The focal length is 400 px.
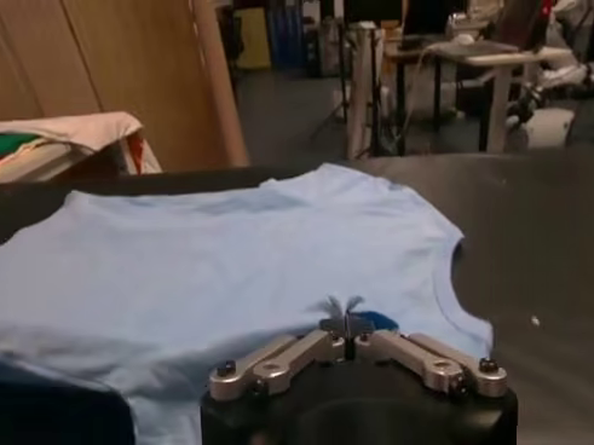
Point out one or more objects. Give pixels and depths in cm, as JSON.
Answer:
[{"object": "shirt", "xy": [214, 278], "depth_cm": 41.3}]

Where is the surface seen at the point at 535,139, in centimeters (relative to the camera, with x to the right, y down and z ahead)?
(155.3, -54.0, 248.0)

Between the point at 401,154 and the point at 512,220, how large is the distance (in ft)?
6.328

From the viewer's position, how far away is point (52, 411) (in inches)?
11.79

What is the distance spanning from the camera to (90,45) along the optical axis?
1.736 metres

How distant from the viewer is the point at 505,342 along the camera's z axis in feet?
0.955

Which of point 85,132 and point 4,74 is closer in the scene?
point 85,132

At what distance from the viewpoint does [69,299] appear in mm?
415

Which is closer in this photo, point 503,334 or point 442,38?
point 503,334

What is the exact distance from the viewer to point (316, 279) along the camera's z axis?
38.8 cm

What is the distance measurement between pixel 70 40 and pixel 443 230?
72.92 inches

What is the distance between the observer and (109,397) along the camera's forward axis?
0.302 m

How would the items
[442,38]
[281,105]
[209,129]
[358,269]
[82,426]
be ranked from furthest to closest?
[281,105]
[442,38]
[209,129]
[358,269]
[82,426]

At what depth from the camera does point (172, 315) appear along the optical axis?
369 millimetres

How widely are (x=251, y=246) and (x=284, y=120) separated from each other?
3799 mm

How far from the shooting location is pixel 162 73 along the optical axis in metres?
1.872

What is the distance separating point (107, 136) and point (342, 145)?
7.553 ft

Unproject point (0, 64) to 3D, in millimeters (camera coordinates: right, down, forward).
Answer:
(-1394, -744, 1980)
